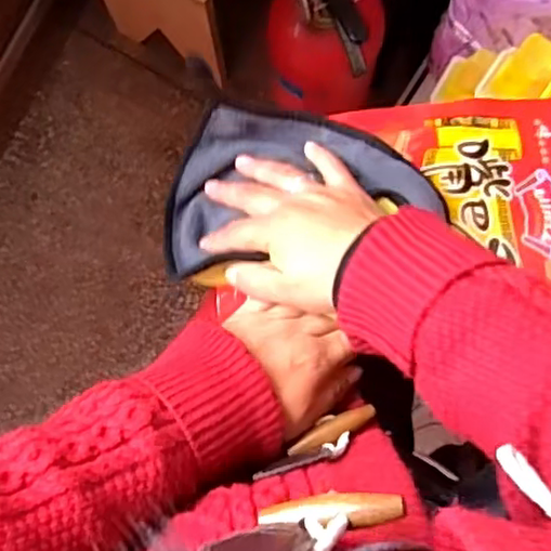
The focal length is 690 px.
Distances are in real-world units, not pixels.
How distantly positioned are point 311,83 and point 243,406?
764 mm

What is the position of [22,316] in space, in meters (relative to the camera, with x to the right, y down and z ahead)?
(-0.388, 0.064, 1.020)

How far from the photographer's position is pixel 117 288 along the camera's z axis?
1036 mm

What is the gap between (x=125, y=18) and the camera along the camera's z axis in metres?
1.021

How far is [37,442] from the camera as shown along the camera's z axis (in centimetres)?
34.3

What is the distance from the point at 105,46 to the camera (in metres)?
1.127

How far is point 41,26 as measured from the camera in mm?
1068

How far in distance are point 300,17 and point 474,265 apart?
2.431ft

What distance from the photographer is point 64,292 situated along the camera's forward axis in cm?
102.5

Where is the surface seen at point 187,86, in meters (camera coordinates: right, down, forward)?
(-0.142, -0.296, 1.094)

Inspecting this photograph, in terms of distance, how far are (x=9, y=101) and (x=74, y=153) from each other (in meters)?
0.124

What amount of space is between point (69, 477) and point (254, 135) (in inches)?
10.81

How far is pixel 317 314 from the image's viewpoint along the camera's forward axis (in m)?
0.438

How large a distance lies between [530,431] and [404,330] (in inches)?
3.29

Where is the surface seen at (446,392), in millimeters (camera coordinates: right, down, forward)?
(86, 60, 355)

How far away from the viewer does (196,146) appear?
0.508m

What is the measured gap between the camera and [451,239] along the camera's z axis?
0.391 metres
